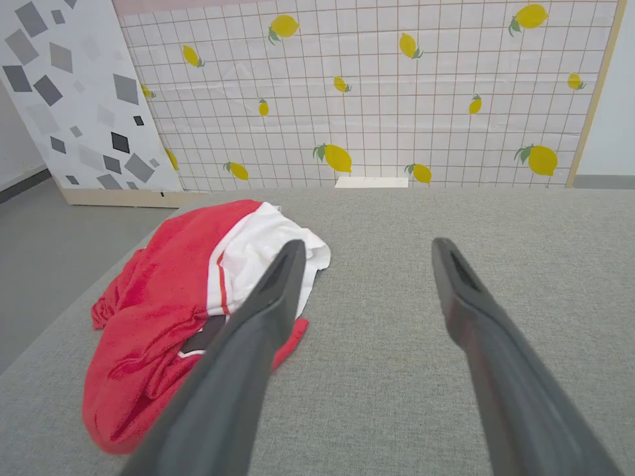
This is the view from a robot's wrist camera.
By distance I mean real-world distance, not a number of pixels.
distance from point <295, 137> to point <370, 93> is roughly 26.0 cm
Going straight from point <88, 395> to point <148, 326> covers 5.0 cm.
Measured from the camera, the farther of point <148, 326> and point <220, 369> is point <148, 326>.
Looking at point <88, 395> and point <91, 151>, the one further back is point <91, 151>.
